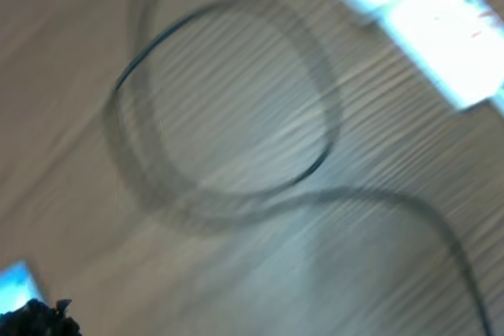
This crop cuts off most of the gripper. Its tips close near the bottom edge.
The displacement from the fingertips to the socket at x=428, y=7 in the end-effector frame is 4.3 inches right, 1.2 inches up and 12.2 inches forward.
